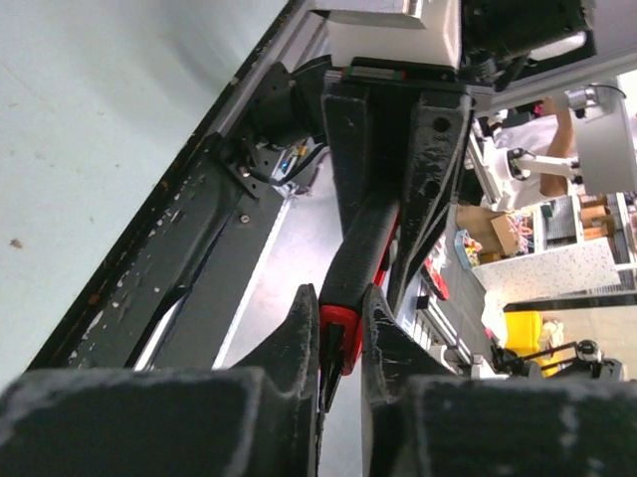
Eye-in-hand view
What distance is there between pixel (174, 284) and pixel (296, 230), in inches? approx 8 inches
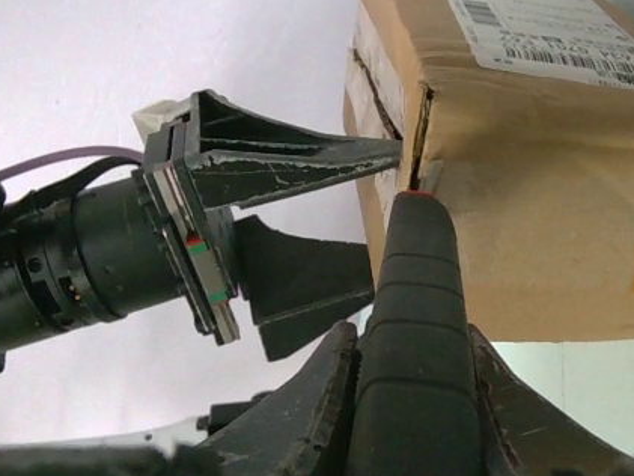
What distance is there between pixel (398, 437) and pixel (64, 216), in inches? approx 9 inches
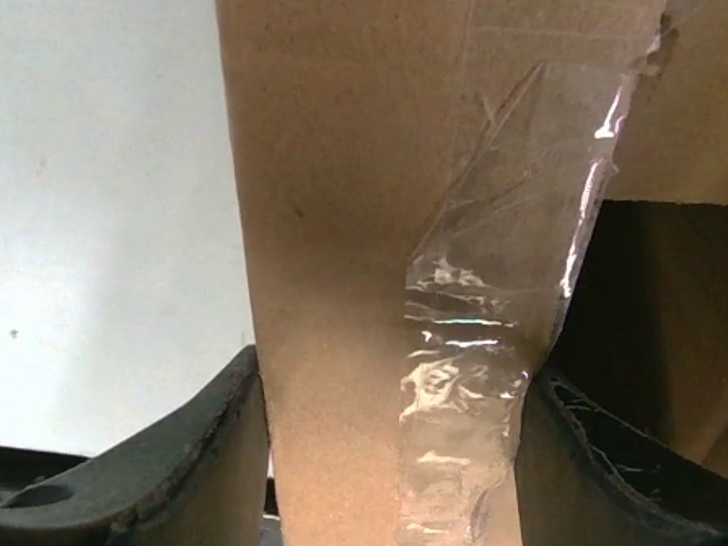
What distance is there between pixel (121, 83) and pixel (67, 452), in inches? approx 6 inches
